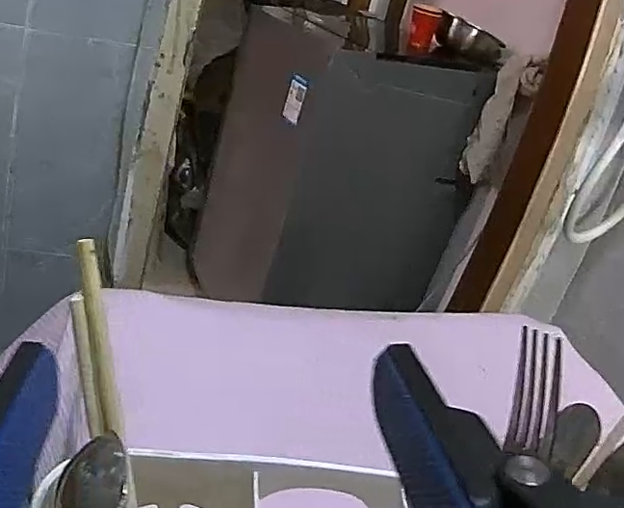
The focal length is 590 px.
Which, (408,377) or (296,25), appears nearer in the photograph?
(408,377)

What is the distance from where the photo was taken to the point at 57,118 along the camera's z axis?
649 millimetres

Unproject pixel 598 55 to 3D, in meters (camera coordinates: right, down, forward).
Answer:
(0.507, -0.323, 0.900)

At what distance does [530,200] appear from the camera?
3.457ft

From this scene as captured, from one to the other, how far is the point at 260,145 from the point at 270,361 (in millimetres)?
1013

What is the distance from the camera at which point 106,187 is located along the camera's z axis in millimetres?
721

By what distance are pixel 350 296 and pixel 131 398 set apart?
114.2 centimetres

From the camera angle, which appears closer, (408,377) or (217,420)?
(408,377)

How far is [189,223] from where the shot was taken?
5.908 ft

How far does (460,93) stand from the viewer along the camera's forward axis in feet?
4.174

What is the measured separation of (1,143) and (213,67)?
3.615ft

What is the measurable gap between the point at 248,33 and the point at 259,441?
4.198ft

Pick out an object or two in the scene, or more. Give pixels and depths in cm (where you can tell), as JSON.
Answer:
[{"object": "steel spoon", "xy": [91, 503], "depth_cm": 13.1}, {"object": "pink cloth", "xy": [246, 378], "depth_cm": 39.7}, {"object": "fork", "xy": [534, 387]}, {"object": "grey cabinet", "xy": [351, 185], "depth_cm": 127.9}]

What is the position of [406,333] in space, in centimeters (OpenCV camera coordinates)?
(8.3, 6.8, 50.7)

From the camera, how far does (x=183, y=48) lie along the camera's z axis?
668mm

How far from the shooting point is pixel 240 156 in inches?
57.87

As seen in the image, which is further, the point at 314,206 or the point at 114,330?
the point at 314,206

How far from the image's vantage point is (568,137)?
97.1 cm
